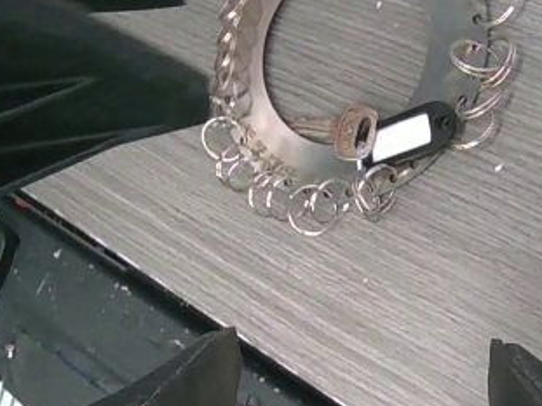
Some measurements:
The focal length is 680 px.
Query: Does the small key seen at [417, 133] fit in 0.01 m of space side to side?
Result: nope
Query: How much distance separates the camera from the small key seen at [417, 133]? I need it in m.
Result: 0.289 m
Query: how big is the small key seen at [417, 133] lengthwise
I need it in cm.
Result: 4.1 cm
